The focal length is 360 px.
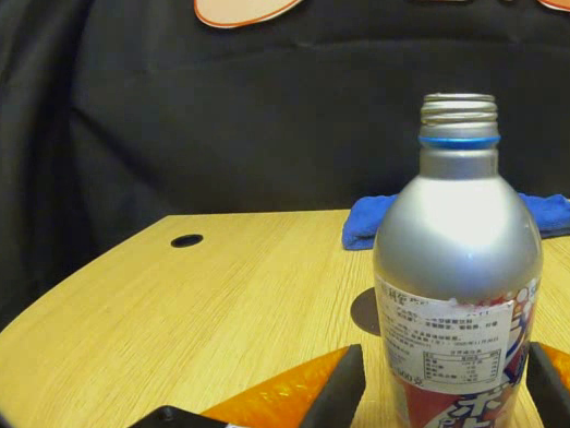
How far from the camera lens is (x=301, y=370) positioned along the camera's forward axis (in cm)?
13.0

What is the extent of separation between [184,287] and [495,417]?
1.168 feet

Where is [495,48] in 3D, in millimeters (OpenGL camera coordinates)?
(285, 288, -394)

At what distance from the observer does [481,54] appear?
1.328ft

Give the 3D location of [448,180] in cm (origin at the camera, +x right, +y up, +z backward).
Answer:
(4.9, 1.2, -9.7)

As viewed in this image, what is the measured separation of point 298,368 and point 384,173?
1.484ft

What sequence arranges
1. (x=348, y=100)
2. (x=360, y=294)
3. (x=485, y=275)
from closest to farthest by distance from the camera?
1. (x=485, y=275)
2. (x=360, y=294)
3. (x=348, y=100)

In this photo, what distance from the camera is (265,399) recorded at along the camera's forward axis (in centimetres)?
11.1

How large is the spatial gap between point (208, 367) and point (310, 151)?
15.76 inches

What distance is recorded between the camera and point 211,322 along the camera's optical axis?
12.71 inches

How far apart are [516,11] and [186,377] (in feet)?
2.14

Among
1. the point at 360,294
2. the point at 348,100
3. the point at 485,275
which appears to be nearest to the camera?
the point at 485,275

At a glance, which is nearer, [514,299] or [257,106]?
[514,299]

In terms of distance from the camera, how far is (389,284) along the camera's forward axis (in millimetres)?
109

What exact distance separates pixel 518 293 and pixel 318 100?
0.48 m

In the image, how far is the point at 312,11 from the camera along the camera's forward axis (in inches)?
18.09

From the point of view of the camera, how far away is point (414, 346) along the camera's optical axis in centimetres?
10.7

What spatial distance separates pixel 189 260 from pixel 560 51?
2.172 ft

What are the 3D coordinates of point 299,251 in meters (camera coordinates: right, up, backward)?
(0.017, -0.055, -0.459)

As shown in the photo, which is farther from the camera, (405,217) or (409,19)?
(409,19)

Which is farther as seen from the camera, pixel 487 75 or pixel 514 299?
pixel 487 75

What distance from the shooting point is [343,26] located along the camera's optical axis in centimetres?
45.4

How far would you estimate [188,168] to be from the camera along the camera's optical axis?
0.63 meters
